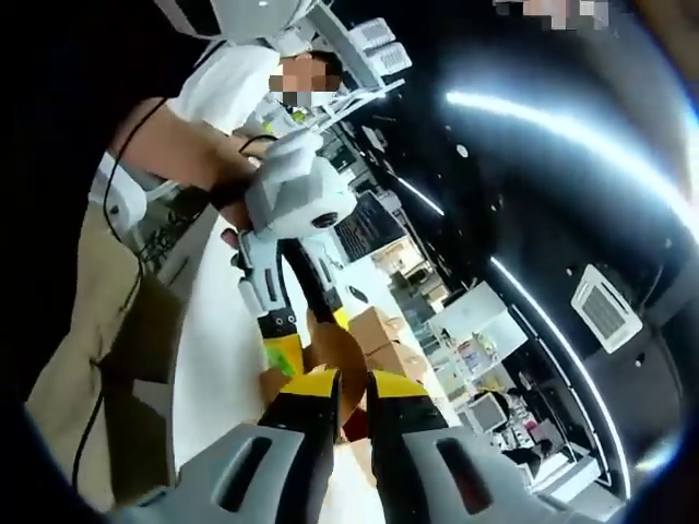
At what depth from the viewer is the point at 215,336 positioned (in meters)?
0.199

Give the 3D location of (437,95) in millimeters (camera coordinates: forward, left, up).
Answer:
(2364, -1146, 2306)

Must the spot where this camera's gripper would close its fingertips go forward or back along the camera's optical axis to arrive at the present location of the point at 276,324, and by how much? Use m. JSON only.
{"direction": "forward", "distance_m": 0.039}

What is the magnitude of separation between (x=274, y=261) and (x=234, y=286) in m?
0.134

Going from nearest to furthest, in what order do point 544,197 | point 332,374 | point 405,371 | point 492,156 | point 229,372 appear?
point 332,374
point 229,372
point 405,371
point 544,197
point 492,156

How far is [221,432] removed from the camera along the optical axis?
12.9cm

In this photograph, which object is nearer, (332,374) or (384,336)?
(332,374)

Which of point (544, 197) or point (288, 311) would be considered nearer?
point (288, 311)

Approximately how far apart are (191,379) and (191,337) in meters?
0.042

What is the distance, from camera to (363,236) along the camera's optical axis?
0.842 m

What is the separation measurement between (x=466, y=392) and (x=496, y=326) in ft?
4.938

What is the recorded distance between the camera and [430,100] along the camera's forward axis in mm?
2574

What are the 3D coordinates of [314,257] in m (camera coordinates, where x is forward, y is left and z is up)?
(0.225, 0.039, 0.007)

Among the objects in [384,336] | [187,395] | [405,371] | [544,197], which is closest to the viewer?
[187,395]

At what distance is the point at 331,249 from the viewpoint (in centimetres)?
79.4

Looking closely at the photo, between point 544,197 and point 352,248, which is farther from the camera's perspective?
point 544,197

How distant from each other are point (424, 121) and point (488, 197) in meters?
1.611

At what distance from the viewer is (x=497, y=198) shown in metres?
2.764

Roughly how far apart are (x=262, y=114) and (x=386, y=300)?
1.873 metres

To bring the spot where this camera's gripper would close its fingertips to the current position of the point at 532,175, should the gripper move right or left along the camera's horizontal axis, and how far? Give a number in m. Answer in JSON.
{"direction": "right", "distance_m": 1.967}

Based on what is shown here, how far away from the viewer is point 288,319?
17.3 centimetres

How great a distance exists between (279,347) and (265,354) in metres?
0.108

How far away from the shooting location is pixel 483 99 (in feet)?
5.327

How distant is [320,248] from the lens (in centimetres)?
23.5

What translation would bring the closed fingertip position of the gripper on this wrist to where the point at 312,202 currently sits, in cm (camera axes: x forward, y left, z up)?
(2.1, 3.8, 9.7)

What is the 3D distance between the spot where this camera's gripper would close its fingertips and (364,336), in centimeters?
36.0

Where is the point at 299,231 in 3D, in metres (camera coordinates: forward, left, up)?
(0.186, 0.044, 0.027)
